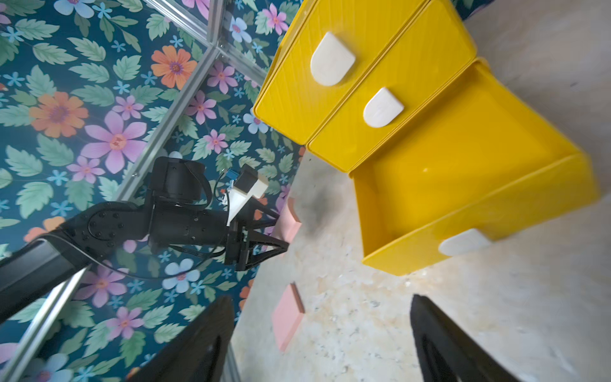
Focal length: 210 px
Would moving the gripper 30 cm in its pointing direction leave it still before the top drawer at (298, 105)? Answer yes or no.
no
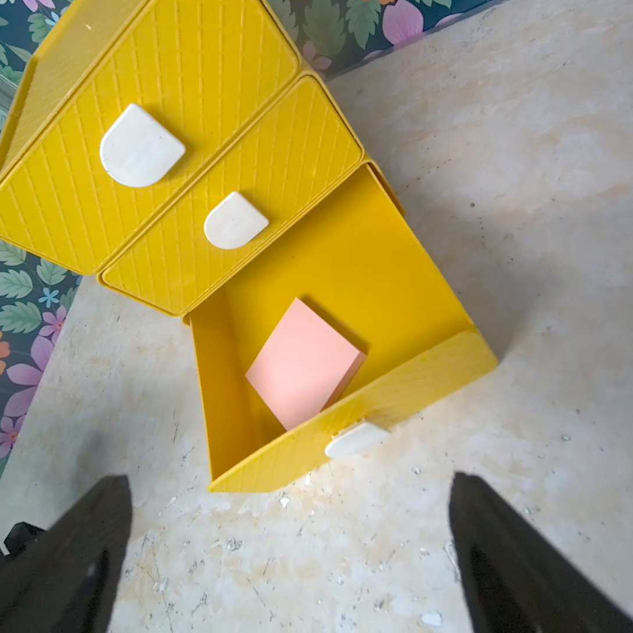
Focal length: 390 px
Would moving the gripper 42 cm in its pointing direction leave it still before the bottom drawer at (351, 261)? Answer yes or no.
no
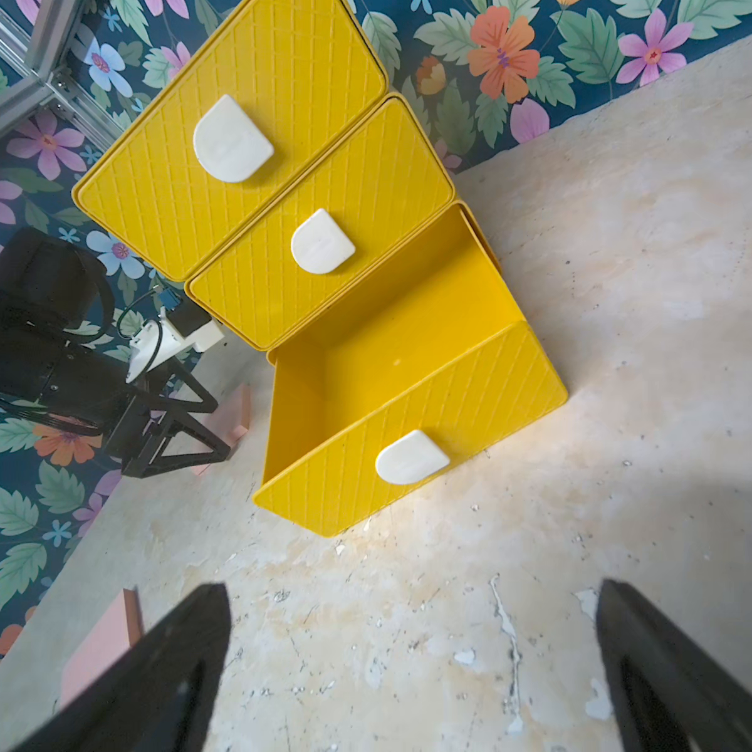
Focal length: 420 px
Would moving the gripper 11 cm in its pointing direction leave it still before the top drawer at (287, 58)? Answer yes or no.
yes
